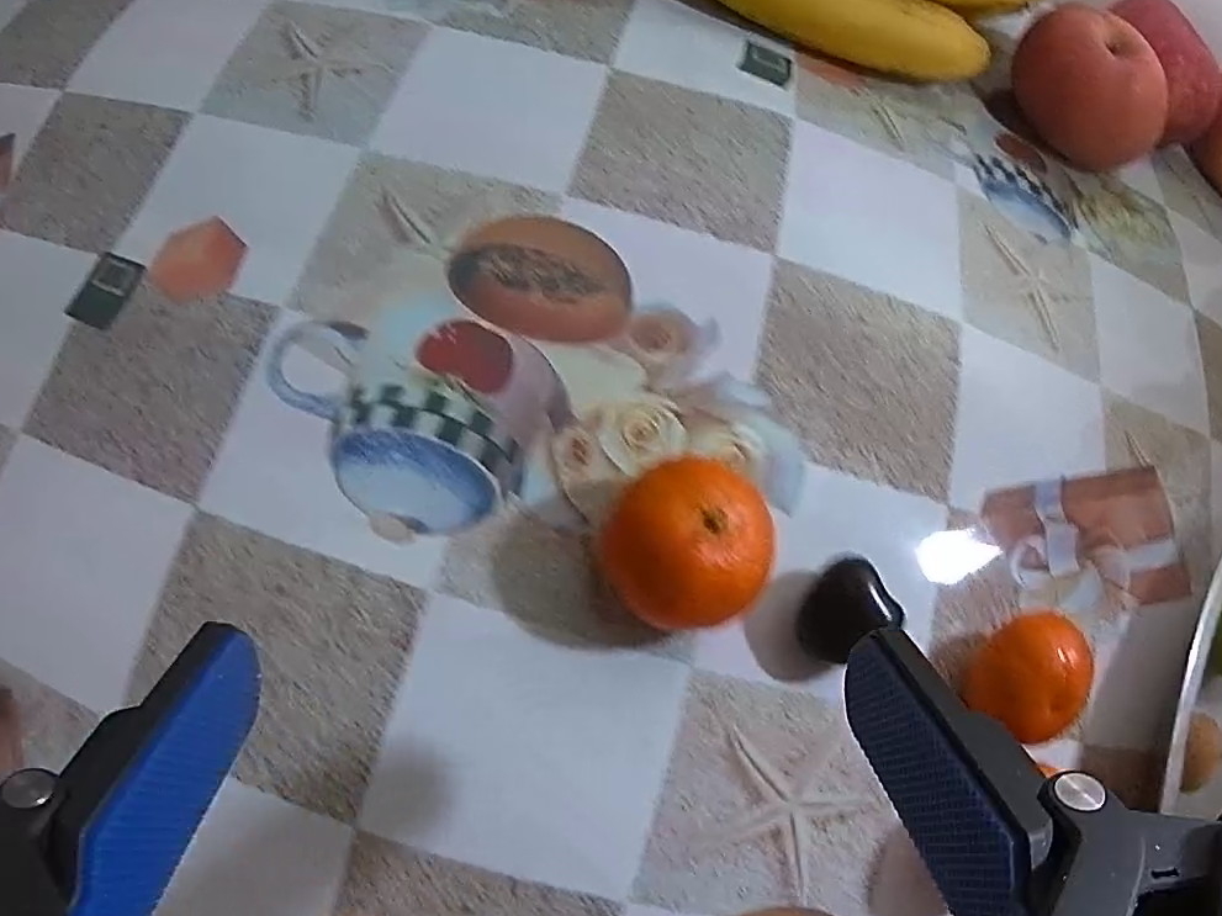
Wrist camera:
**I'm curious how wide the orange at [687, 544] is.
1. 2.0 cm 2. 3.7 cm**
2

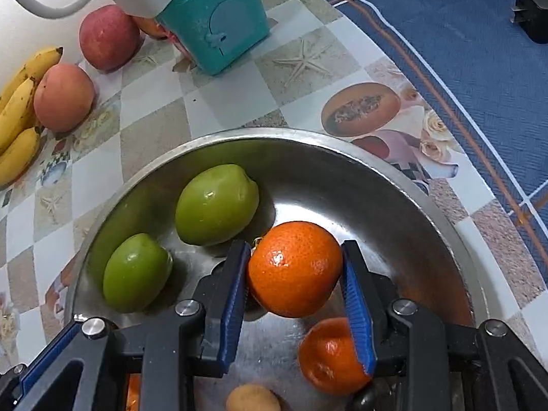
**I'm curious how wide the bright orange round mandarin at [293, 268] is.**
3.0 cm.

